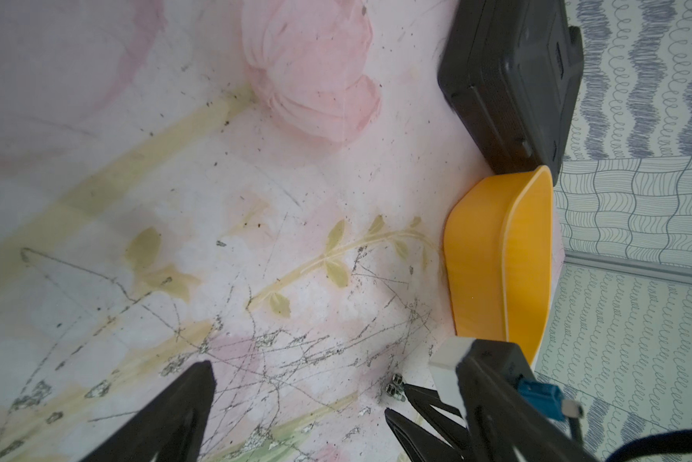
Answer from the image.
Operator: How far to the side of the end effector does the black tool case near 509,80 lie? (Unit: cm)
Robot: right: 14.4
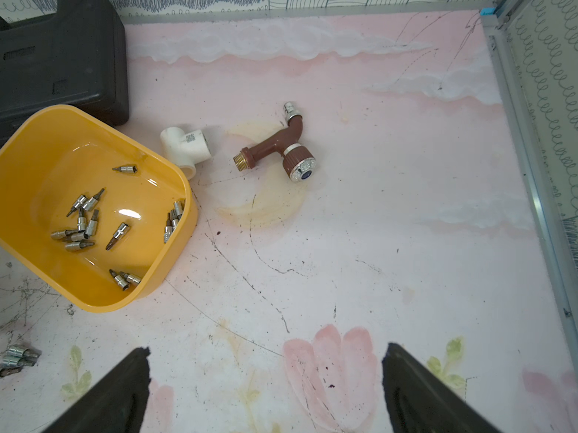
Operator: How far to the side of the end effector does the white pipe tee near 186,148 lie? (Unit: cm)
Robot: left: 10.1
